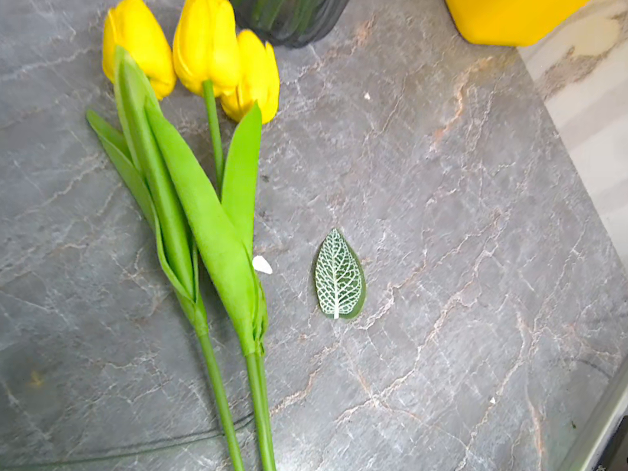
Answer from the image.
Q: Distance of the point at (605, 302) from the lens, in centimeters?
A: Close to 40.4 centimeters.
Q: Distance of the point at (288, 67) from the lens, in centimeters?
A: Close to 28.1 centimeters.
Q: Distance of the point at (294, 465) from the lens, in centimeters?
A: Close to 19.2 centimeters.
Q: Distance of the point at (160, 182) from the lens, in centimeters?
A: Close to 17.7 centimeters.
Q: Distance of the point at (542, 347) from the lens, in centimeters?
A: Close to 32.5 centimeters.
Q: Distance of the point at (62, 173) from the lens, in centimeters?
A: Close to 18.6 centimeters.
